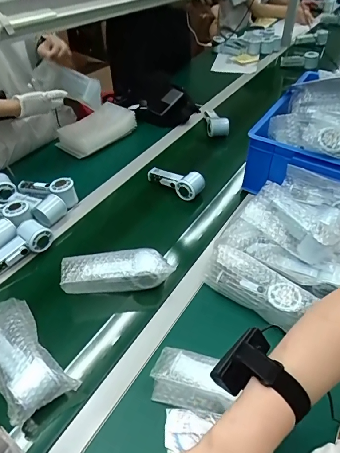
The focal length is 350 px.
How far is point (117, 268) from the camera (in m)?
0.66
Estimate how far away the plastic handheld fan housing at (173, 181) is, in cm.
92.2
